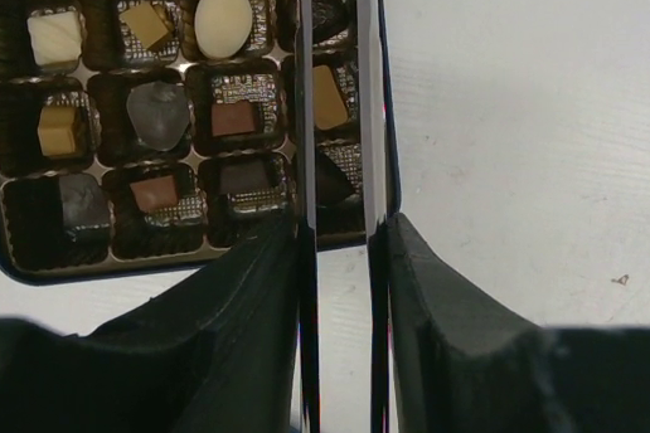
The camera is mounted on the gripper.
If one sentence says the round cream-white chocolate at column 222, row 14 is not left of centre and another says the round cream-white chocolate at column 222, row 14 is not right of centre, which sentence is correct, the first or the second? the second
If a wipe transition reveals the image starting from the right edge, is the gripper revealed before or after the round cream-white chocolate at column 222, row 14? before
